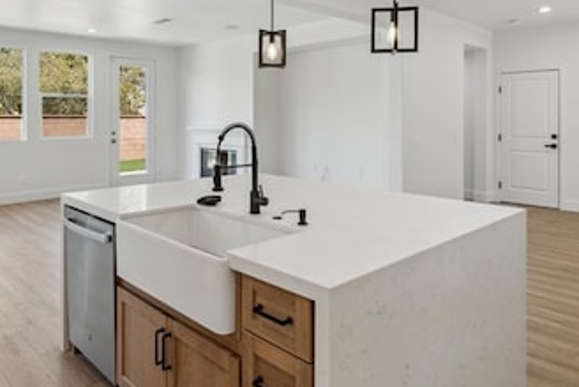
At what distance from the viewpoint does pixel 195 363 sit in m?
1.84

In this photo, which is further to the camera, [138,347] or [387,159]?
[387,159]

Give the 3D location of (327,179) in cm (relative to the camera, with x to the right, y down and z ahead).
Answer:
(57, -26, 748)

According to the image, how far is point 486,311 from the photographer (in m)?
2.08

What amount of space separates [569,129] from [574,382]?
16.5 feet

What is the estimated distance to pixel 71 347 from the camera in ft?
9.36

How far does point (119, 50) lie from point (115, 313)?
6.61 metres

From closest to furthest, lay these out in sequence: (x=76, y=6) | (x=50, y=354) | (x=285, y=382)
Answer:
(x=285, y=382), (x=50, y=354), (x=76, y=6)

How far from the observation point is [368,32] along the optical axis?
5.97 m

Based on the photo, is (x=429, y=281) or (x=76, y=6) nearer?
(x=429, y=281)

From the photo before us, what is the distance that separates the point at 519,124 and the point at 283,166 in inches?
143

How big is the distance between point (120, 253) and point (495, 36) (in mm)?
6760

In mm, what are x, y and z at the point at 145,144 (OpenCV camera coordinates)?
(-2602, -923, 8599)

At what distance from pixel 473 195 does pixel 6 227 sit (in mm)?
6358

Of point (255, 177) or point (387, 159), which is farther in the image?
point (387, 159)

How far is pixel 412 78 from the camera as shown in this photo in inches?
216

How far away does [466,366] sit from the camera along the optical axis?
1.98 m

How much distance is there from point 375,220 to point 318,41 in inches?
196

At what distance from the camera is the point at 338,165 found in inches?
290

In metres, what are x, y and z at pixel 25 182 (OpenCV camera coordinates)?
(-3.95, -0.19, 7.15)

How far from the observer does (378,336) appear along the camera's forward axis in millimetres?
1533

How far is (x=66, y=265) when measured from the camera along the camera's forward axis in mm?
2726

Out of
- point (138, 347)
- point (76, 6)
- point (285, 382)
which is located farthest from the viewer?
point (76, 6)
